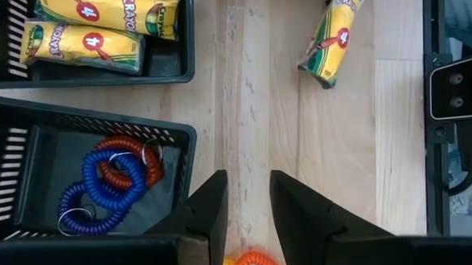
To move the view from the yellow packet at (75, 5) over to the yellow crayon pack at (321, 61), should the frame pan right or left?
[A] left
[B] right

[B]

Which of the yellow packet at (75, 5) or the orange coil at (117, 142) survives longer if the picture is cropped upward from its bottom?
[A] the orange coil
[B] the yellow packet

[B]

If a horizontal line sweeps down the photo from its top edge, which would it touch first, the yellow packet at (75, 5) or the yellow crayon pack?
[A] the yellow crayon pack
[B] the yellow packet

[B]

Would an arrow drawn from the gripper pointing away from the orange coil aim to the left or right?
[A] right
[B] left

[A]

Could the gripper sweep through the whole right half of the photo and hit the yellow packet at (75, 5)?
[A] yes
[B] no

[B]

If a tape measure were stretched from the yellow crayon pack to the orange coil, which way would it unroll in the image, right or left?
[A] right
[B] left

[B]

